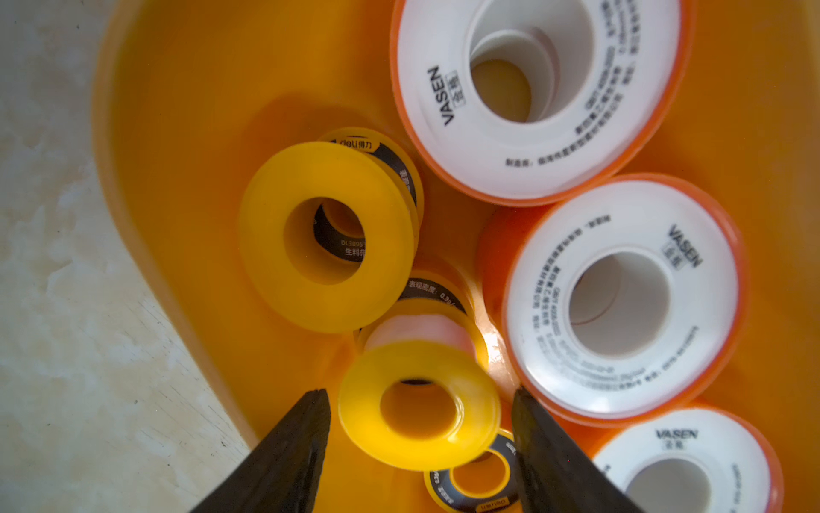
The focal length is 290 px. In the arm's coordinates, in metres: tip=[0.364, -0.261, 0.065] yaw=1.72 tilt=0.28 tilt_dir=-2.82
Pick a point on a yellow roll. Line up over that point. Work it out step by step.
Yellow roll: at (417, 366)
Spot straight below the gripper: (413, 409)
Offset right in the image ≈ 0.002 m
Offset up in the image ≈ 0.018 m
Image right, in the arm's axes = (cos(yaw), sin(yaw)) = (cos(1.72), sin(1.72)) = (-0.149, 0.989)
Image up, in the arm's axes = (-sin(yaw), cos(yaw)) = (-0.989, -0.149)
Move = offset right * image right + offset up * image up = 0.002 * (-0.149, 0.989) + 0.018 * (-0.989, -0.149) = (-0.018, -0.001) m
New position = tip + move = (0.364, -0.261) + (-0.018, -0.001) = (0.346, -0.262) m
Distance to move = sqrt((-0.018)^2 + (-0.001)^2) = 0.018 m
Lined up already (within 0.02 m)? 0.018 < 0.02, so yes
